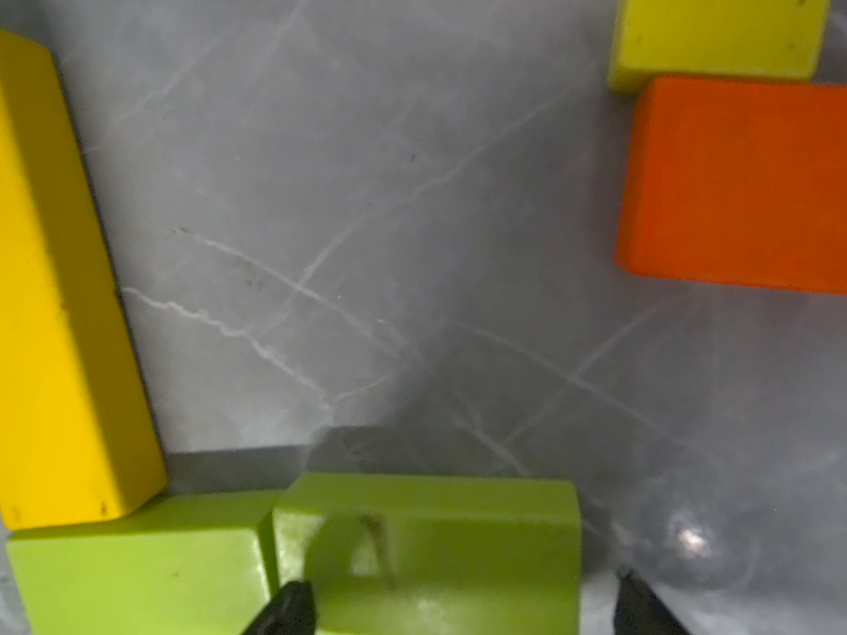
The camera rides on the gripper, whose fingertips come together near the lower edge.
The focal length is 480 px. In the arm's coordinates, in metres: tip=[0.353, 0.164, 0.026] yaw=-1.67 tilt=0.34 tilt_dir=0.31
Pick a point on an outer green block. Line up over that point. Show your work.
Outer green block: pixel (433, 569)
Going straight down, the gripper lands at: (445, 612)
Error right in the image ~ -0.002 m
Error up in the image ~ 0.011 m
Image right, in the arm's axes = (cos(yaw), sin(yaw)) = (cos(-1.67), sin(-1.67)) = (-0.099, -0.995)
Image up, in the arm's axes = (-sin(yaw), cos(yaw)) = (0.995, -0.099)
Move = error right * image right + error up * image up = -0.002 * (-0.099, -0.995) + 0.011 * (0.995, -0.099) = (0.011, 0.001) m
New position = tip + move = (0.353, 0.164) + (0.011, 0.001) = (0.364, 0.165) m
Distance to move = sqrt(0.011**2 + 0.001**2) = 0.011 m
Lined up already (within 0.02 m)? 0.011 < 0.02, so yes
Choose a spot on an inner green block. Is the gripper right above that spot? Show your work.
Inner green block: pixel (144, 578)
Going straight down, the gripper lands at: (445, 612)
Error right in the image ~ -0.064 m
Error up in the image ~ 0.002 m
Image right, in the arm's axes = (cos(yaw), sin(yaw)) = (cos(-1.67), sin(-1.67)) = (-0.099, -0.995)
Image up, in the arm's axes = (-sin(yaw), cos(yaw)) = (0.995, -0.099)
Move = error right * image right + error up * image up = -0.064 * (-0.099, -0.995) + 0.002 * (0.995, -0.099) = (0.008, 0.063) m
New position = tip + move = (0.353, 0.164) + (0.008, 0.063) = (0.361, 0.227) m
Distance to move = sqrt(0.008**2 + 0.063**2) = 0.064 m
Lined up (within 0.02 m)? 0.064 >= 0.02, so no
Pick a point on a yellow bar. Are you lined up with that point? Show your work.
Yellow bar: pixel (3, 275)
Going straight down, the gripper lands at: (445, 612)
Error right in the image ~ -0.087 m
Error up in the image ~ 0.061 m
Image right, in the arm's axes = (cos(yaw), sin(yaw)) = (cos(-1.67), sin(-1.67)) = (-0.099, -0.995)
Image up, in the arm's axes = (-sin(yaw), cos(yaw)) = (0.995, -0.099)
Move = error right * image right + error up * image up = -0.087 * (-0.099, -0.995) + 0.061 * (0.995, -0.099) = (0.069, 0.081) m
New position = tip + move = (0.353, 0.164) + (0.069, 0.081) = (0.422, 0.245) m
Distance to move = sqrt(0.069**2 + 0.081**2) = 0.106 m
Lined up (within 0.02 m)? 0.106 >= 0.02, so no
